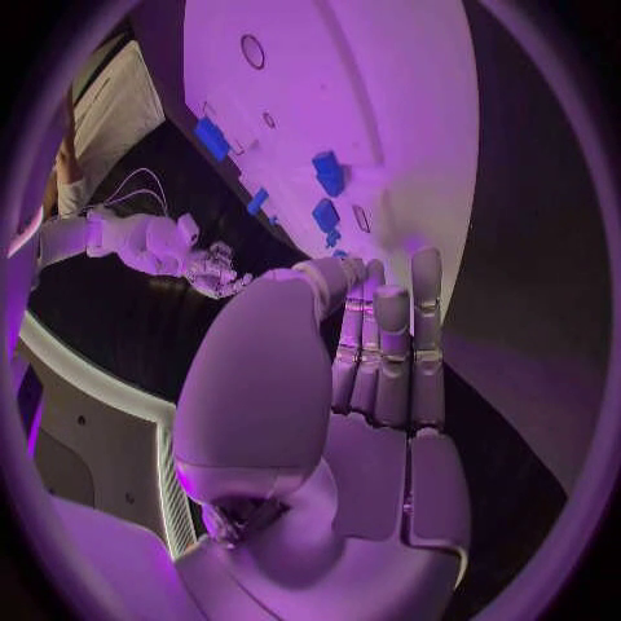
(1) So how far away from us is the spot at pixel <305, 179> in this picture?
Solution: About 6 inches
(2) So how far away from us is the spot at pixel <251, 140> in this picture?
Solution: About 6 inches
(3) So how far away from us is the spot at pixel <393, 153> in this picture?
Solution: About 3 inches
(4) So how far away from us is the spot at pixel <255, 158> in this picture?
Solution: About 7 inches
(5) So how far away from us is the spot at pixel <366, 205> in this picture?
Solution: About 5 inches
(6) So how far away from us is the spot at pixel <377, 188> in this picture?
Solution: About 4 inches
